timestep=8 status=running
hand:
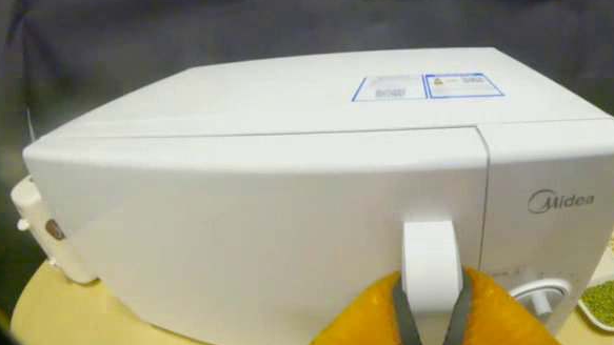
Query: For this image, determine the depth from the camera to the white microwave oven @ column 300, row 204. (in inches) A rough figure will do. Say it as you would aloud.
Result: six inches
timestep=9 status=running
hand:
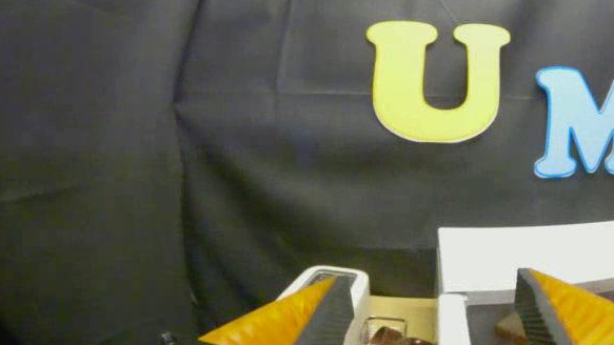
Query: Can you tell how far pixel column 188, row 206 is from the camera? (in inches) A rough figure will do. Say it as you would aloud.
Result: thirty-five inches
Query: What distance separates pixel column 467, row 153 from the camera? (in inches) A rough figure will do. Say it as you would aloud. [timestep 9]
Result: twenty-eight inches
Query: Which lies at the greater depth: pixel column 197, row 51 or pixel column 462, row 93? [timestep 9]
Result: pixel column 197, row 51
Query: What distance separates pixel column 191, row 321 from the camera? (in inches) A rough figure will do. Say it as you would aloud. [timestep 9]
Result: thirty-six inches
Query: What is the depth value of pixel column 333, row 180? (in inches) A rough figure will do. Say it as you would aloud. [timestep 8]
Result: five inches
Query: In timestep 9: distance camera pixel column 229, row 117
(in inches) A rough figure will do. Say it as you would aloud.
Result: thirty-three inches
